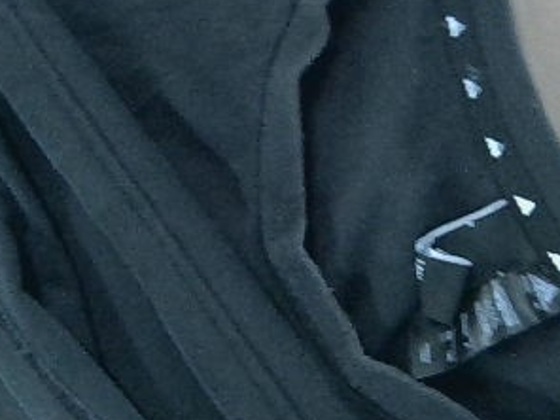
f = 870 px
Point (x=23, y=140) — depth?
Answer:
about 28.4 cm
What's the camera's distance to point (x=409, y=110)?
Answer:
about 26.4 cm
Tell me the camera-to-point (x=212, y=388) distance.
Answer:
about 26.3 cm
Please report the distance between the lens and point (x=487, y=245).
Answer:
about 26.1 cm
